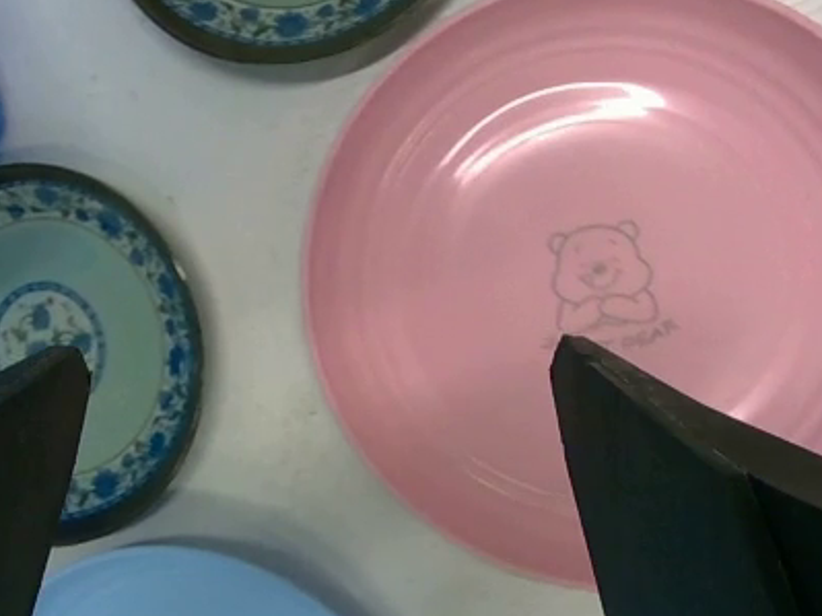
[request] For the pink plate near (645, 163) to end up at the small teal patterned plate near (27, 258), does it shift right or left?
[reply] left
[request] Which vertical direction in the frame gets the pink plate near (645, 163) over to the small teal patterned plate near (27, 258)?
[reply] down
